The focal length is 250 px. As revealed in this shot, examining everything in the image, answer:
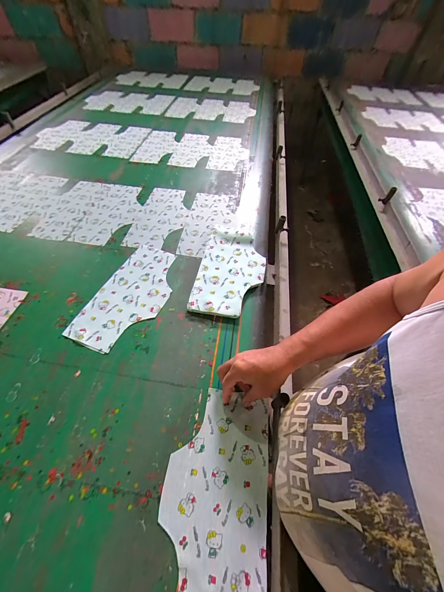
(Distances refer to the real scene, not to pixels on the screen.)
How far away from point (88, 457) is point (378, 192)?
1.36 metres

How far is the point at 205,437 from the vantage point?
0.46m

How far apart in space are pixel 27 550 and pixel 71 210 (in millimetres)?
865

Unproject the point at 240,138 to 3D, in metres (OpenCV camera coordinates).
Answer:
(0.095, -0.813, 1.302)

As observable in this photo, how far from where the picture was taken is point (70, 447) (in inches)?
17.24

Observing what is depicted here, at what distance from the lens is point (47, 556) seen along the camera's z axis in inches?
14.25

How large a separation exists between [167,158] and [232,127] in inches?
22.52

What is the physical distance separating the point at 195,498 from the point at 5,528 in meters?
0.28

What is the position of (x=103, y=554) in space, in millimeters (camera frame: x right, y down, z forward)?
(-171, 373, 363)

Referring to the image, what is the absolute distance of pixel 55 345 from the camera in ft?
1.82

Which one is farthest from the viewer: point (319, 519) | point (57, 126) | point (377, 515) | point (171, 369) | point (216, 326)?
point (57, 126)

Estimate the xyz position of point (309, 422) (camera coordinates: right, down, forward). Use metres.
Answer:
(0.119, 0.171, 0.341)

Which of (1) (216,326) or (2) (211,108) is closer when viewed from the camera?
(1) (216,326)

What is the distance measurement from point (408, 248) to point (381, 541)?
2.709 feet

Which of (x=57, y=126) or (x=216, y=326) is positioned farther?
(x=57, y=126)

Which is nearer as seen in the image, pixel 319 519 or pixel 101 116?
pixel 319 519

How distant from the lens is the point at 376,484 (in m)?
0.24

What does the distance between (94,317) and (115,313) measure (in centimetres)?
4.9

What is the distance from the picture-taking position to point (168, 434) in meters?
0.45

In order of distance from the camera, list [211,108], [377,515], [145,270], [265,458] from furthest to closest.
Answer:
[211,108] → [145,270] → [265,458] → [377,515]

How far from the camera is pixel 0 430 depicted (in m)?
0.45

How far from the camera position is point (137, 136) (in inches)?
51.81

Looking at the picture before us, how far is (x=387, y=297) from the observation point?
16.37 inches
